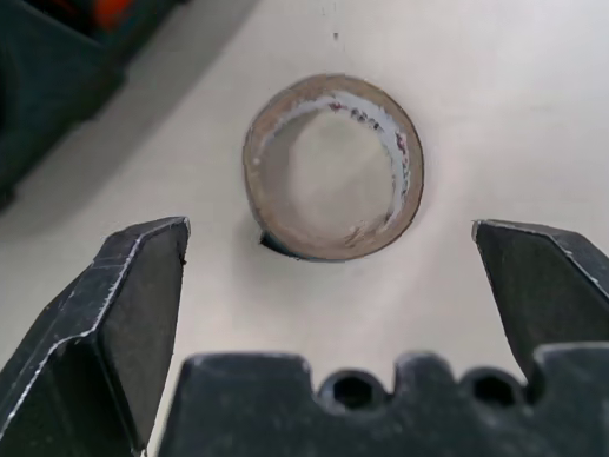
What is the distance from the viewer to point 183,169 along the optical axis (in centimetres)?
12.7

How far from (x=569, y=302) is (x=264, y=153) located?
0.084 metres

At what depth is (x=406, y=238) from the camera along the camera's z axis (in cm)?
12.5

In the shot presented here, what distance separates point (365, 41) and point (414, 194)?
0.046 meters

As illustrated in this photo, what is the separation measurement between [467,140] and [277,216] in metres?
0.057

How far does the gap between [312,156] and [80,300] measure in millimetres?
80

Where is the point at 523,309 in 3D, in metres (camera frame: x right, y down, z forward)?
(0.040, 0.015, 0.085)

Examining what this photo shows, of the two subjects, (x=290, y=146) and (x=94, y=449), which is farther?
(x=290, y=146)

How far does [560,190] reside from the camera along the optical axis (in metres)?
0.126

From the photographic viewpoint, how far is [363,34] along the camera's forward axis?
0.433 ft

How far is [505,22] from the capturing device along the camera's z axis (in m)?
0.132

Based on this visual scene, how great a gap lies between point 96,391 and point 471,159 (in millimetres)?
108

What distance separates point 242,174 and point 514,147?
76 millimetres

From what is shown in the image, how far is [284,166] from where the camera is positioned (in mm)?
128

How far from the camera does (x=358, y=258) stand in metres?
0.124

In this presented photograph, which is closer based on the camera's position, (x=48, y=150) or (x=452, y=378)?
(x=452, y=378)

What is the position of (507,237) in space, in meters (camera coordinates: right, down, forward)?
(0.039, 0.002, 0.089)

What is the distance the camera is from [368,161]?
130 mm

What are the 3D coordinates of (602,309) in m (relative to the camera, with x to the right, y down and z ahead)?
(0.041, 0.011, 0.064)

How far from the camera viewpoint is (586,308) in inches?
2.64

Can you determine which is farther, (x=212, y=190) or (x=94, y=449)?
(x=212, y=190)
